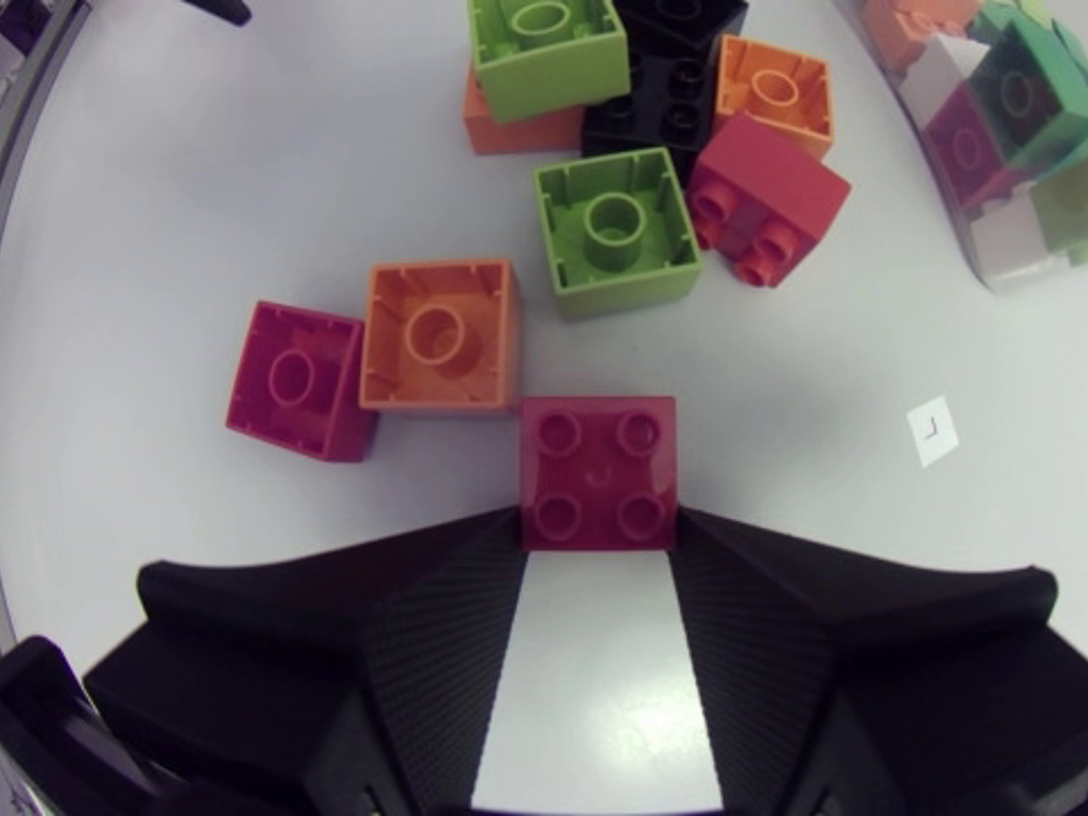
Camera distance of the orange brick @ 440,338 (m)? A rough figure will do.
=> 0.11 m
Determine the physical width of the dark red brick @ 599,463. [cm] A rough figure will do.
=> 3 cm
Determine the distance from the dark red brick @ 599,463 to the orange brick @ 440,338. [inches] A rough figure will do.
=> 2 in
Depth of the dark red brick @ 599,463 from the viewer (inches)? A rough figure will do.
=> 4 in
